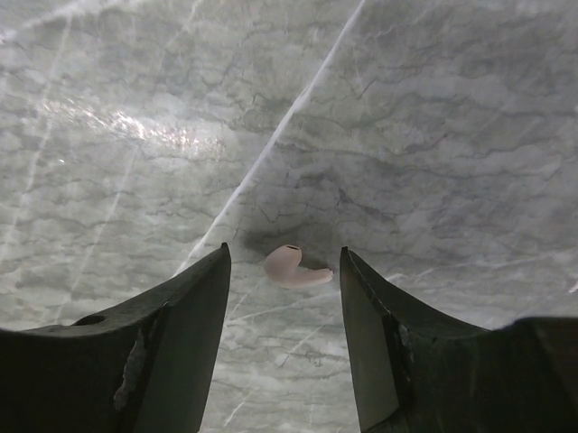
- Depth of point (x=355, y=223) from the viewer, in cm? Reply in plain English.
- Measured from the camera, point (x=355, y=223) is 15.4 cm away.
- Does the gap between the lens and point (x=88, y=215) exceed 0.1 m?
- Yes
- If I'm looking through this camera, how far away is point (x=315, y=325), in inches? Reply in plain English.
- In this image, the depth of point (x=315, y=325) is roughly 7.2 in.
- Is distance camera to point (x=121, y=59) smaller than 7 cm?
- No
